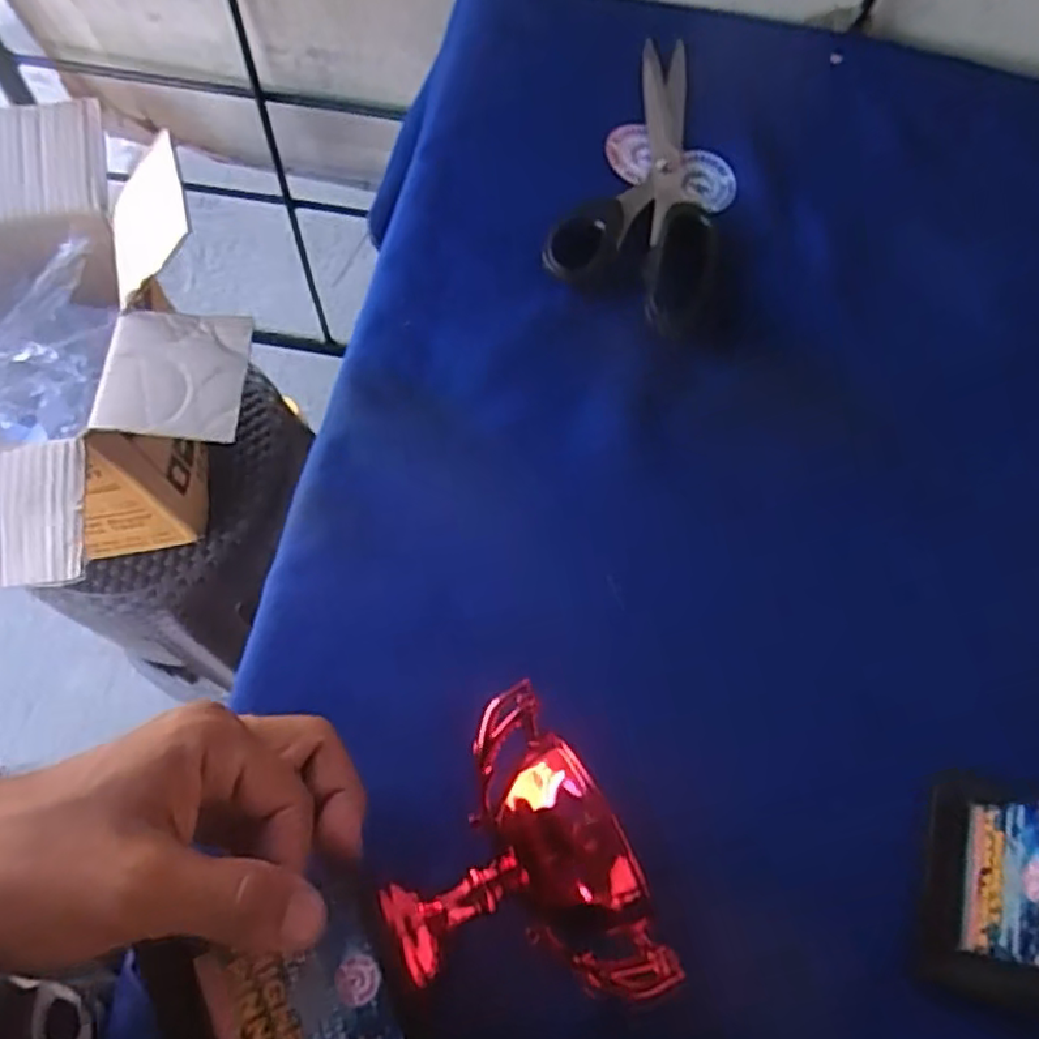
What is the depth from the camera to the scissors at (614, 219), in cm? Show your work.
Opposite edges: (683, 43), (565, 282)
True size across the view ≈ 15.5 cm
Size in pixels = √((683 − 565)² + (282 − 43)²) = 267 px
Focal length ≈ 830 px
Depth = focal length × true size ÷ size in pixels = 830 × 15.5 ÷ 267 = 48.2 cm
